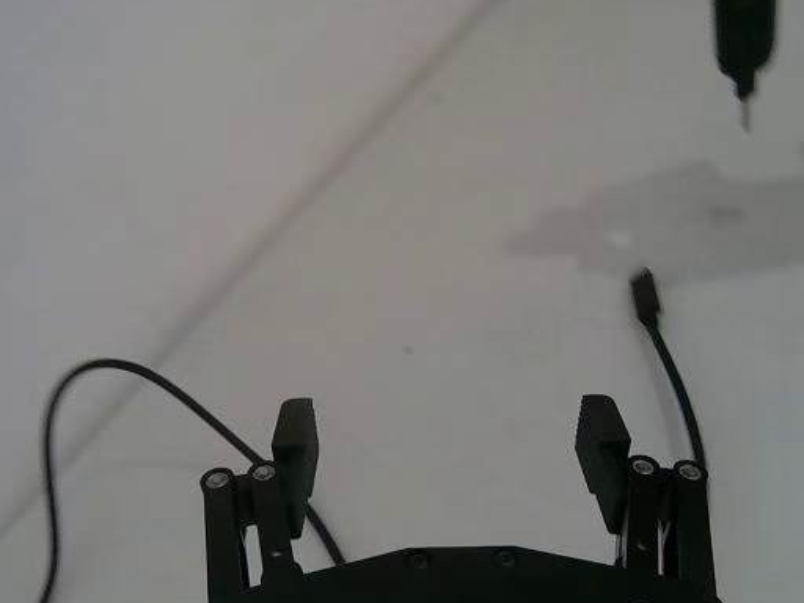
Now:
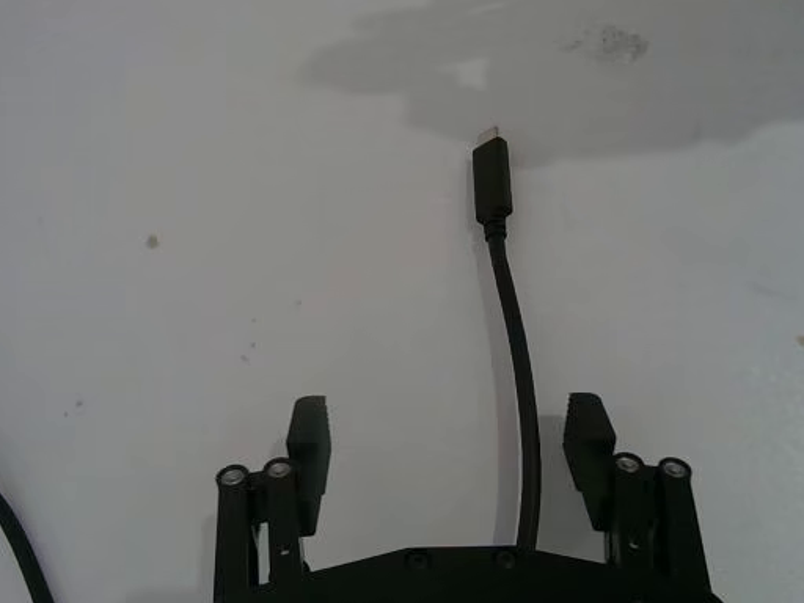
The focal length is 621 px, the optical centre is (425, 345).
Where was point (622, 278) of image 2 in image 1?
[747, 346]
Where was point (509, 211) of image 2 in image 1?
[659, 309]
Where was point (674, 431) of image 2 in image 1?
[800, 433]
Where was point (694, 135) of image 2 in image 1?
[787, 261]
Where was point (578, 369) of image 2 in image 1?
[724, 399]
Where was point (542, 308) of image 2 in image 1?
[693, 365]
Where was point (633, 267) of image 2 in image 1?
[754, 339]
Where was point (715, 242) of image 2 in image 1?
out of view
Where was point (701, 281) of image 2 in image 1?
out of view
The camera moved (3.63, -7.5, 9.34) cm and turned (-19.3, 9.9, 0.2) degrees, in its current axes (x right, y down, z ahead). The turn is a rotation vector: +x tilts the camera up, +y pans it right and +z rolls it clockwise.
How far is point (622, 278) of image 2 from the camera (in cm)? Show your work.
Match in image 1: (747, 346)
Lens distortion: small
Corrected for the turn = (747, 346) rotated by (19.3, -9.9, -0.2) degrees = (634, 135)
Parallax in y = 135 - 278 = -143 px
Pixels from centre = 135 - 345 = -210 px
Depth = (focal length × move down - pixels from centre × move ahead) / parallax = (621 × (-7.5) - (-210) × 9.34) / (-143) = (-4657.5 - (-1961.4)) / (-143) = -2696.1 / (-143) = 18.9 cm
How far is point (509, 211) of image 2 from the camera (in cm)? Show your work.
Match in image 1: (659, 309)
Lens distortion: small
Corrected for the turn = (659, 309) rotated by (19.3, -9.9, -0.2) degrees = (555, 93)
Parallax in y = 93 - 211 = -118 px
Pixels from centre = 93 - 345 = -252 px
Depth = (focal length × move down - pixels from centre × move ahead) / parallax = (621 × (-7.5) - (-252) × 9.34) / (-118) = (-4657.5 - (-2353.68)) / (-118) = -2303.82 / (-118) = 19.5 cm
